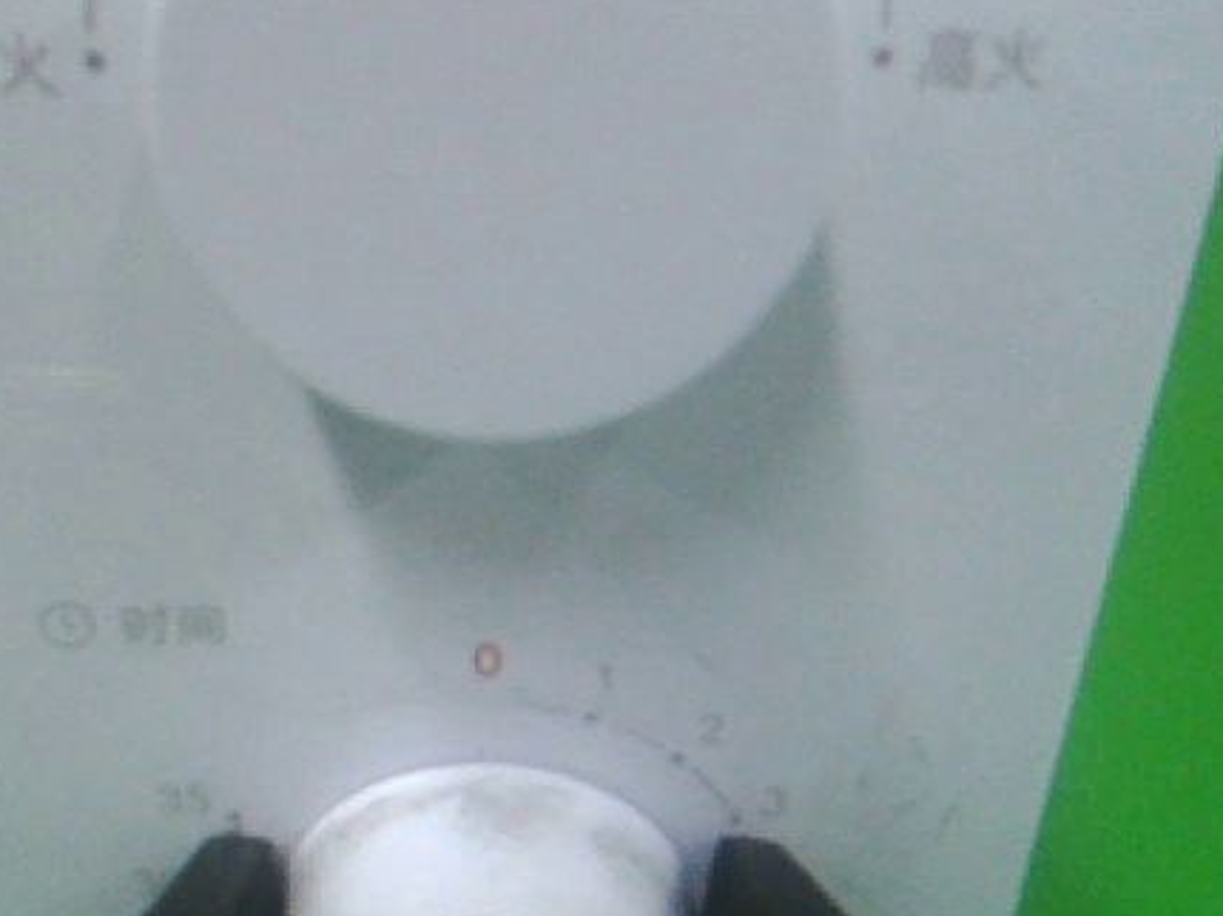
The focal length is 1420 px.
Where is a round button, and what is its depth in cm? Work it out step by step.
Pixel: (499, 186)
Edge pixels: (160, 190), (829, 190)
Size in the image = 829 − 160 = 669 px
Real size ≈ 3.6 cm
Distance from the camera = focal length × real size ÷ size in the image = 1420 × 3.6 ÷ 669 = 7.6 cm
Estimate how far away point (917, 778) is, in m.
0.119
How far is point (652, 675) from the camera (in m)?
0.113
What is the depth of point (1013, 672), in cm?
11.4
